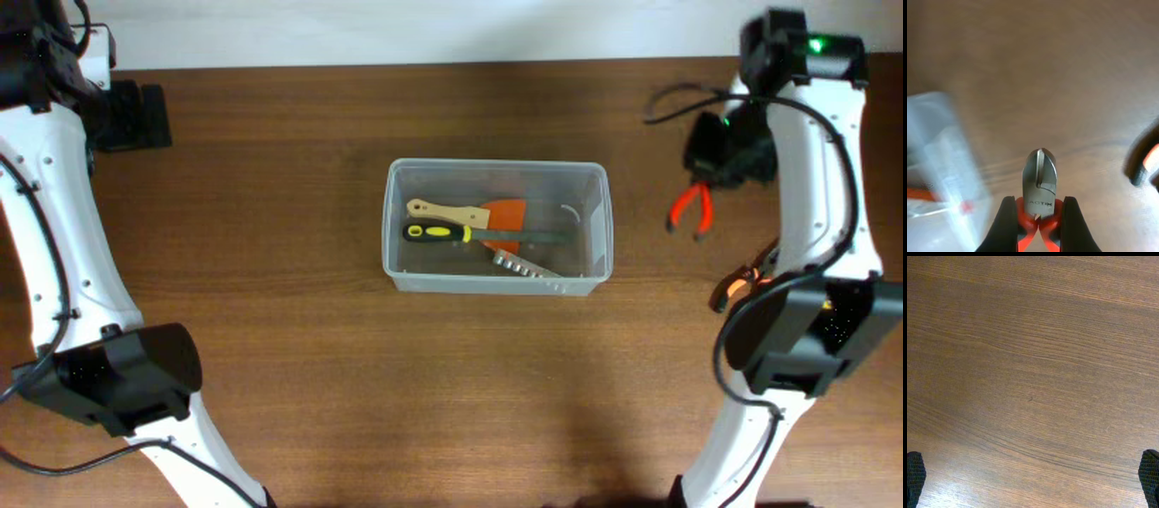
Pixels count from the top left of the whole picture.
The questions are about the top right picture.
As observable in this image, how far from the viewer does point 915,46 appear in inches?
9.81

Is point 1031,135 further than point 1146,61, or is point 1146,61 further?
point 1031,135

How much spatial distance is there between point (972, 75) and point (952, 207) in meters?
0.19

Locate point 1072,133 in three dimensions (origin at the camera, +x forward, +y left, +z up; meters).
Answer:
(0.271, -0.047, -0.009)

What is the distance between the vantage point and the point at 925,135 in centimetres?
28.5

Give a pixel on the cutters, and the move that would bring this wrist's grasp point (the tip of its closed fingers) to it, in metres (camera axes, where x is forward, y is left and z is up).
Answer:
(1040,178), offset (-0.013, -0.001, 0.015)

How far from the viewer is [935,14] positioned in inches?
9.33

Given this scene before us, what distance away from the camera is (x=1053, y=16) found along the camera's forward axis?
230 mm

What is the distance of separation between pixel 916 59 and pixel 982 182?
16.9 centimetres

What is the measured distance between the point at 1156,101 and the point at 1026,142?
0.516 ft

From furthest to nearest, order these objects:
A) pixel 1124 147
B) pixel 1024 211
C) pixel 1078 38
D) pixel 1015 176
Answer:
1. pixel 1015 176
2. pixel 1124 147
3. pixel 1078 38
4. pixel 1024 211

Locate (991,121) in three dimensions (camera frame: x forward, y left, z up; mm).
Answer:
(273, 50, 5)

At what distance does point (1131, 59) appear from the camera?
0.782 feet

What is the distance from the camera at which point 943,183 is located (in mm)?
308

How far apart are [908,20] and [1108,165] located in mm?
280

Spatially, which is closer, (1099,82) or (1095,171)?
(1099,82)

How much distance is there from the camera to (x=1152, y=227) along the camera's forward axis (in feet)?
1.01

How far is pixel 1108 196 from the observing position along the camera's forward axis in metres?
0.30
